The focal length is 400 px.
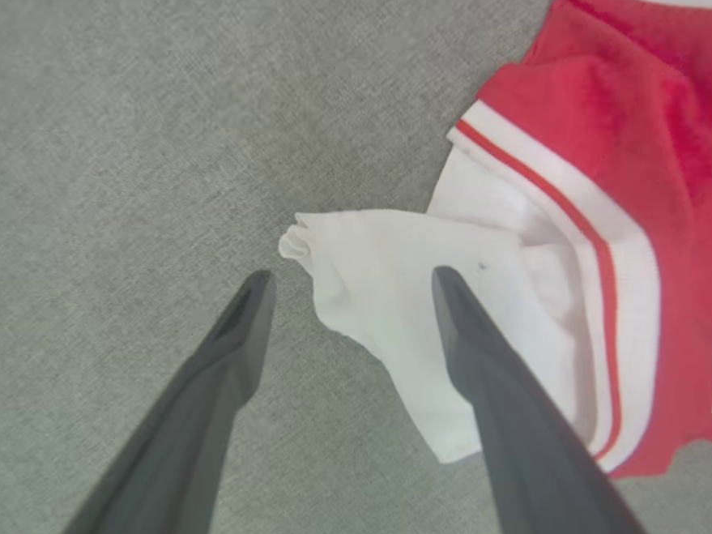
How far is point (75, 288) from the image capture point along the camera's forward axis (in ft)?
0.550

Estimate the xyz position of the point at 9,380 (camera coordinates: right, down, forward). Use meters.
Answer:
(-0.152, 0.050, 0.175)

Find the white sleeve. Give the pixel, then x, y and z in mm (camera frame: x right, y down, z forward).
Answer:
[382, 297], at (9, 10, 131)

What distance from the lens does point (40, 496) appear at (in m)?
0.179

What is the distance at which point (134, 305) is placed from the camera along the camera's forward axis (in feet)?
0.543

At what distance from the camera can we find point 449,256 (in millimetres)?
127

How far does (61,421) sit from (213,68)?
0.164 m

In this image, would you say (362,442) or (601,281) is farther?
(362,442)

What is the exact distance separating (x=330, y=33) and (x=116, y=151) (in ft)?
0.326

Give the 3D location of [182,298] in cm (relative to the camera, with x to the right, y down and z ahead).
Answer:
(-7.0, 1.3, 16.3)

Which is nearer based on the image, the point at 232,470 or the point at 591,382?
the point at 591,382

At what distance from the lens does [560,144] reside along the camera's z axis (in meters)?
0.128

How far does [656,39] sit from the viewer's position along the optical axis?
0.415 feet

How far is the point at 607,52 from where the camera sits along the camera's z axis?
129 millimetres

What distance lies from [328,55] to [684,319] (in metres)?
0.156

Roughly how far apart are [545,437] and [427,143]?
0.116 meters

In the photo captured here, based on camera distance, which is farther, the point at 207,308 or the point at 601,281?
the point at 207,308

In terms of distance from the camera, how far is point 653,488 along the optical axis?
0.545 ft
